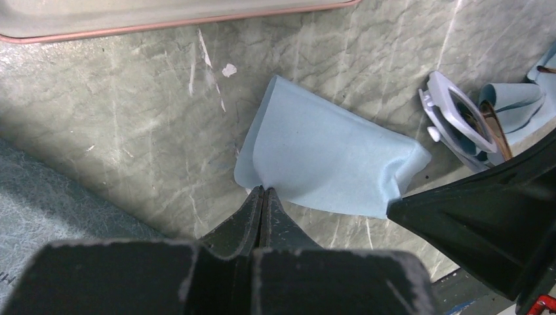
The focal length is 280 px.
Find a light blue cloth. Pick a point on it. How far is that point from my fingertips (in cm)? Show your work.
Where the fingertips would meet: at (265, 192), depth ≈ 14.9 cm
Light blue cloth: at (338, 165), depth ≈ 17.3 cm
Ahead = object depth - fingertip depth = 17.3 - 14.9 = 2.4 cm
Right of the fingertips ≈ 4.4 cm
Down from the fingertips ≈ -1.4 cm
Straight-line distance = sqrt(ahead^2 + right^2 + down^2) = sqrt(2.4^2 + 4.4^2 + (-1.4)^2) = 5.2 cm
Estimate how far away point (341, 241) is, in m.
0.220
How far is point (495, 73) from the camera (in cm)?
20.9
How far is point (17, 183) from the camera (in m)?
0.106
